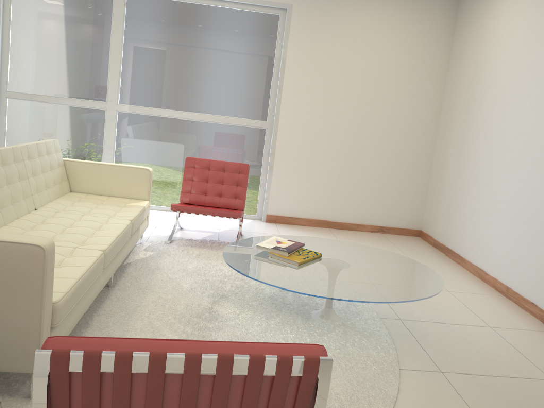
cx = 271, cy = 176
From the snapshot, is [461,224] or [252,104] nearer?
[461,224]

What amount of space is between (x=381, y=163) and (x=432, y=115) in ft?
2.94

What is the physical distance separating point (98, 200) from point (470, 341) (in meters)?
3.20

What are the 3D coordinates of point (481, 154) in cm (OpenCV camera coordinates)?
(220, -22, 494)

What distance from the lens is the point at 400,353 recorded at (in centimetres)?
295

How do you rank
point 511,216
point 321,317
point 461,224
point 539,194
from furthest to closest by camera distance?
point 461,224 → point 511,216 → point 539,194 → point 321,317

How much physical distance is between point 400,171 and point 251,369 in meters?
5.26

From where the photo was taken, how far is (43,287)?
1.98m

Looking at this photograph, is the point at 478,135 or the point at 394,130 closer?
the point at 478,135

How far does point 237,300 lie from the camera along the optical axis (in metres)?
3.44

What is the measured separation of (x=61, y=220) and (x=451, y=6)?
16.7ft

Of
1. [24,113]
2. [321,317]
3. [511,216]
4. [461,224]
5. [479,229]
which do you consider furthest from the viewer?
[24,113]

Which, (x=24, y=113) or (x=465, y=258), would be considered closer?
(x=465, y=258)

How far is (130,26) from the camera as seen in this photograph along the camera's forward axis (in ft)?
18.5

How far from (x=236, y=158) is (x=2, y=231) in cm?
329

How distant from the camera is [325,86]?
5.85 meters

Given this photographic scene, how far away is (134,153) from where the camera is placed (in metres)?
5.85

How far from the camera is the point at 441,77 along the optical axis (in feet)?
19.5

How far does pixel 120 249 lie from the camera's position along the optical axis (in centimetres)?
341

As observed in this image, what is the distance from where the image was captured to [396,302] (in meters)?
2.71

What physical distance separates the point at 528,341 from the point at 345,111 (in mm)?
3364

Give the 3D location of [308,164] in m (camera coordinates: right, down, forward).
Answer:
(0.47, -0.15, 5.98)

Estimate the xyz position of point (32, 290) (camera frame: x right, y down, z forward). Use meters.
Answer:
(-1.01, 0.48, 1.98)
